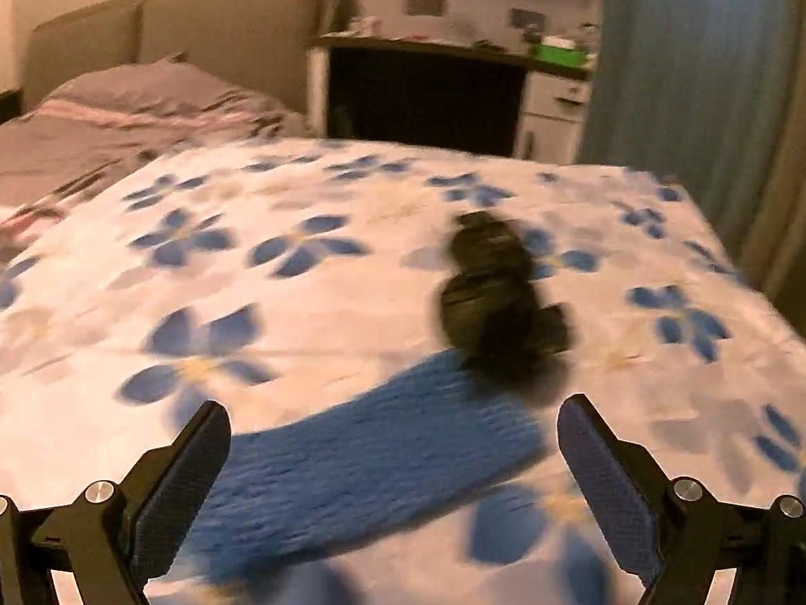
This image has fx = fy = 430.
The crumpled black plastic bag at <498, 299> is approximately 5.7 cm in width.
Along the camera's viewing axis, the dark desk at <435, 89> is 141.3 cm out.
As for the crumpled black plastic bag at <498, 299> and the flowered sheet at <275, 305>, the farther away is the flowered sheet.
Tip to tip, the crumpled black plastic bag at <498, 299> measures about 9.9 cm.
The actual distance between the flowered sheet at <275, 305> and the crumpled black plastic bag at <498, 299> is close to 14.5 cm.
